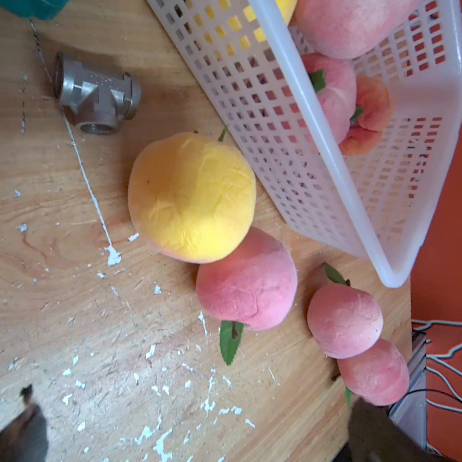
**Question:** Which way should you move, and how far in each direction, so you point directly at the tee fitting?
**Answer:** 5.2 cm to the left, 8.5 cm up

**Question:** Moving forward 9 cm along where it's aimed, does the hand stay short of the tee fitting?
**Answer:** yes

